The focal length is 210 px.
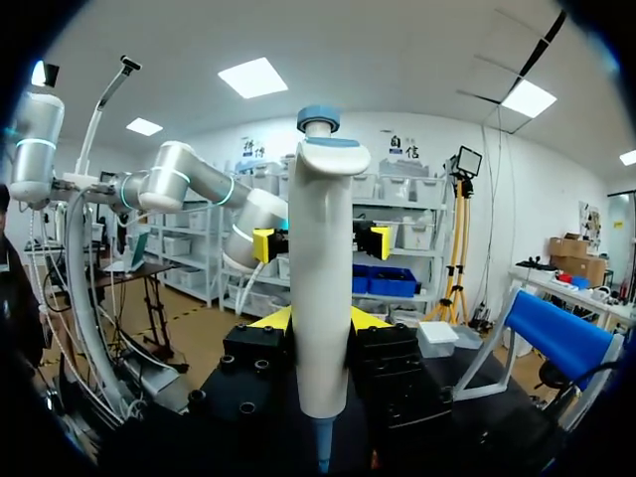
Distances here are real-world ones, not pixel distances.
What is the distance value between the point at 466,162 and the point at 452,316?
4.305 ft

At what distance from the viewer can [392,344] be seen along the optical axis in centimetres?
7.0

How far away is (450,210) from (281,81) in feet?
6.952

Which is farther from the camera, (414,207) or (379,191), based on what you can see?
(379,191)

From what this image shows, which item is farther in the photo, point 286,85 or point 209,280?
point 209,280

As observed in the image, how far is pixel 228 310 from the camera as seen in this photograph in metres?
2.269

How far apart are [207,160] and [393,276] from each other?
10.431ft

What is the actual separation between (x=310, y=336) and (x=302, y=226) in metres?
0.044

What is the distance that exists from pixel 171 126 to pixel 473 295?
5.160 metres

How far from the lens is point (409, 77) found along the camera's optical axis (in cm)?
151.6

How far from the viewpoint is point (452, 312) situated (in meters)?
1.475

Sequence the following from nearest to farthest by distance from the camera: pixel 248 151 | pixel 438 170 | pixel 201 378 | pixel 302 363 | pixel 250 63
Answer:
pixel 302 363
pixel 201 378
pixel 250 63
pixel 438 170
pixel 248 151

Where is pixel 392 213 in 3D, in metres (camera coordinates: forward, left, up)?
(2.134, -0.738, 0.205)

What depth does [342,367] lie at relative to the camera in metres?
0.082

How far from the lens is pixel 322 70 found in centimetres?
162.0

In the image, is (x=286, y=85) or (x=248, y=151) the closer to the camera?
(x=286, y=85)

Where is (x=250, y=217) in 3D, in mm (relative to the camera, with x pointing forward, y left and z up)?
(389, 138, 30)

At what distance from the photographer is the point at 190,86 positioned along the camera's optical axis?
1.647 meters

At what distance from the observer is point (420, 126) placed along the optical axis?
2157 mm

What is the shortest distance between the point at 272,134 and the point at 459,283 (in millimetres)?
2910

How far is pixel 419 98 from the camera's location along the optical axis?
72.82 inches

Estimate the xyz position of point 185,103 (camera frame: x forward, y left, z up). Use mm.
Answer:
(1985, 1854, 1742)

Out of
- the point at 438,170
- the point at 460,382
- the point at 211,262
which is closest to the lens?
the point at 460,382
